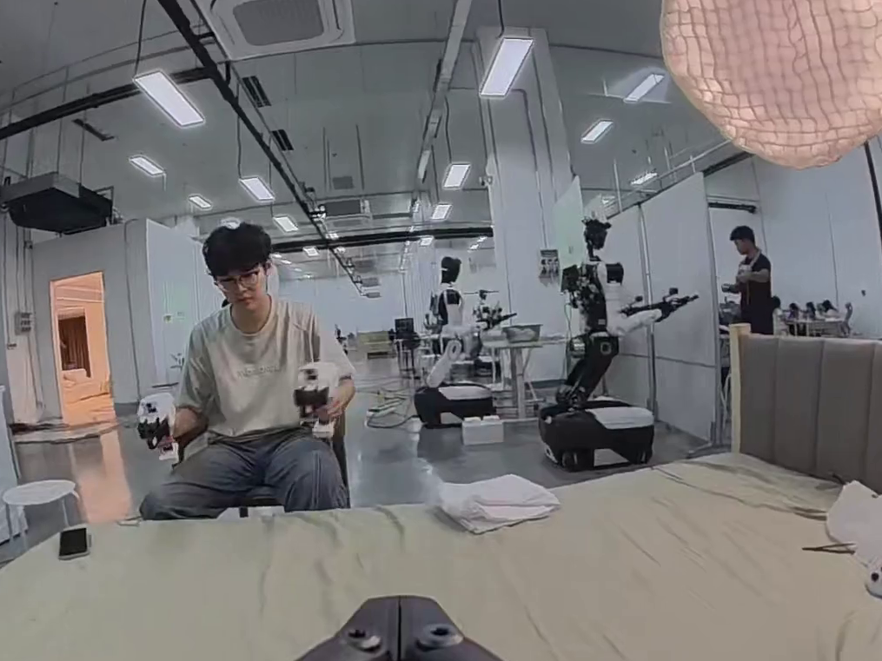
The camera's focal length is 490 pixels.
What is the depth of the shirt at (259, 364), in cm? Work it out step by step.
Actual size ≈ 50.8 cm
Edge pixels: (202, 417), (313, 315)
Size in the image = √((313 - 202)² + (417 - 315)²) = 151 px
Distance = focal length × actual size / size in the image = 490 × 50.8 / 151 = 164.8 cm
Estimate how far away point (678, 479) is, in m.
1.146
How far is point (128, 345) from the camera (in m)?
6.389
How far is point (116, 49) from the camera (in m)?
4.475
